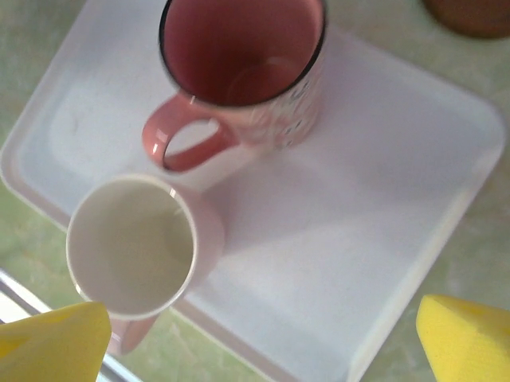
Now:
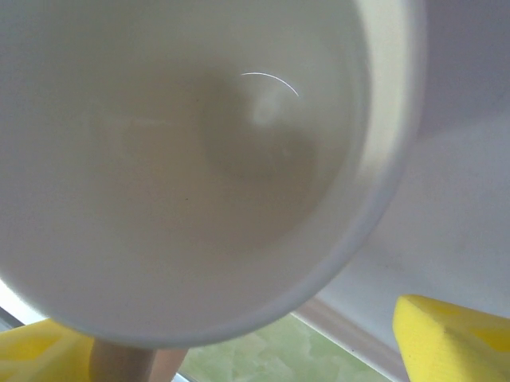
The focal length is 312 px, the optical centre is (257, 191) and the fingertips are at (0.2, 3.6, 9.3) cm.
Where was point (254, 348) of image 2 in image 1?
[191, 363]
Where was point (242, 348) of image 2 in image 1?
[184, 363]
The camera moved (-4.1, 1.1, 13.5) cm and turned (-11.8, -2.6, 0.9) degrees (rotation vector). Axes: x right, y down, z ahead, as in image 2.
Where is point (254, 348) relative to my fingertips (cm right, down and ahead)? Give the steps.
In image 1: (191, 363)
Lens distortion: small
Corrected for the turn = (191, 363) rotated by (11.8, 2.6, -0.9) degrees = (213, 287)
Parallax in y = 287 − 348 = -61 px
Pixels from centre = 287 − 191 = 96 px
Depth = (focal length × move down − pixels from centre × move ahead) / parallax = (312 × 1.1 − 96 × 13.5) / (-61) = (343.2 − 1296) / (-61) = -952.8 / (-61) = 15.6 cm
Right of the camera = (x − centre x) × depth / focal length = (254 − 257) × 15.6 / 312 = -0.1 cm
Down from the camera = (y − centre y) × depth / focal length = (348 − 191) × 15.6 / 312 = 7.8 cm
Offset = (right, down, depth) − fingertips = (-0.1, 7.8, 15.6) − (0.2, 3.6, 9.3) = (-0.3, 4.2, 6.3) cm
Between the fingers? no
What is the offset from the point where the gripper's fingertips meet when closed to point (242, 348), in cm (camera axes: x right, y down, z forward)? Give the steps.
In image 1: (184, 363)
Lens distortion: small
Corrected for the turn = (184, 363) rotated by (11.8, 2.6, -0.9) degrees = (206, 287)
Parallax in y = 287 − 348 = -61 px
Pixels from centre = 287 − 191 = 96 px
Depth = (focal length × move down − pixels from centre × move ahead) / parallax = (312 × 1.1 − 96 × 13.5) / (-61) = (343.2 − 1296) / (-61) = -952.8 / (-61) = 15.6 cm
Right of the camera = (x − centre x) × depth / focal length = (242 − 257) × 15.6 / 312 = -0.8 cm
Down from the camera = (y − centre y) × depth / focal length = (348 − 191) × 15.6 / 312 = 7.8 cm
Offset = (right, down, depth) − fingertips = (-0.8, 7.8, 15.6) − (0.2, 3.6, 9.3) = (-1.0, 4.2, 6.3) cm
Between the fingers? no
